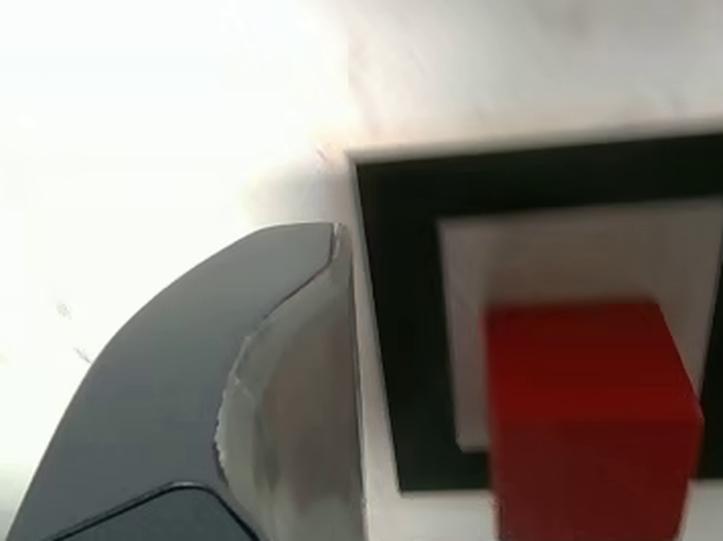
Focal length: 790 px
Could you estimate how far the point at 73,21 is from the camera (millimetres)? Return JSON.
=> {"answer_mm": 157}
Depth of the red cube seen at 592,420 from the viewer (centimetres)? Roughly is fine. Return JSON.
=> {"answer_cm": 15}
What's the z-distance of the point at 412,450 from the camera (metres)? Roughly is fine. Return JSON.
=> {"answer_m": 0.22}
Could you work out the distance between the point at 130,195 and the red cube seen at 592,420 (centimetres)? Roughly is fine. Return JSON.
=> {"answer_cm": 11}
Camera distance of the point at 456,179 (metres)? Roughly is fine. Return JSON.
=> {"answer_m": 0.17}
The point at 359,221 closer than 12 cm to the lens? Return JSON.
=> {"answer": false}
